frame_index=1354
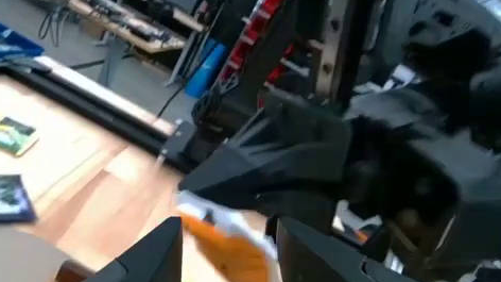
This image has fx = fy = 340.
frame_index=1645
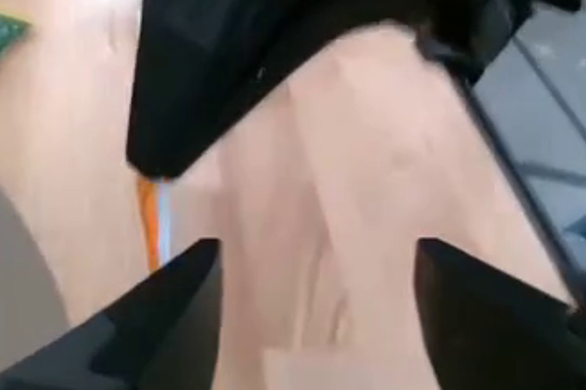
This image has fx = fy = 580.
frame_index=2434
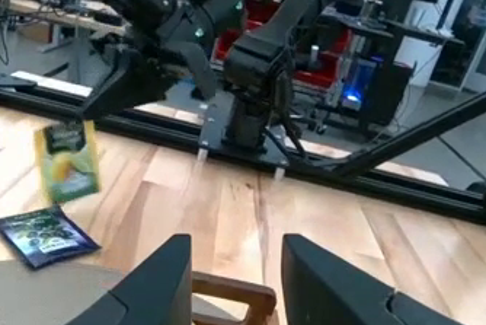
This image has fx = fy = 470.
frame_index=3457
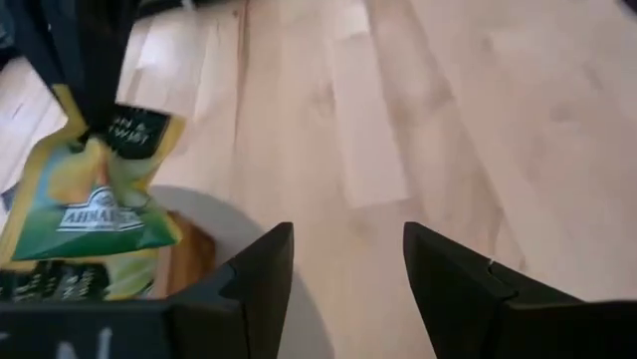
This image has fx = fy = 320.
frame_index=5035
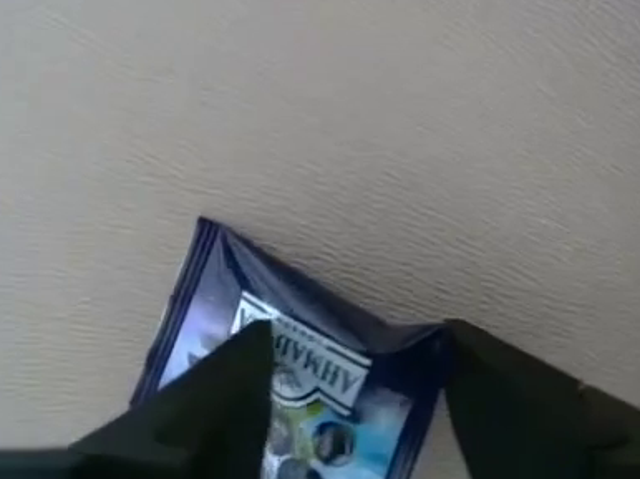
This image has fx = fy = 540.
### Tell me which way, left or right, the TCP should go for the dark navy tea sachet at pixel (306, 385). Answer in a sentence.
I'd say left.

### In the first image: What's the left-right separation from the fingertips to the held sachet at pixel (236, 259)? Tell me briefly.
Should be 0.2 inches to the right.

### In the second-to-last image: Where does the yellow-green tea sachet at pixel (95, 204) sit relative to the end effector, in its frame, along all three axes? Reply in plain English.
Should be 3.8 inches to the left, 0.2 inches up and 0.6 inches forward.

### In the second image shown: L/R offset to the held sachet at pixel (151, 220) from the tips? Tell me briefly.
About 2.4 inches to the left, I think.

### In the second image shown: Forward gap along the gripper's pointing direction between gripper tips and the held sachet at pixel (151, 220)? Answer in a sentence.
The held sachet at pixel (151, 220) is 5.1 inches ahead.

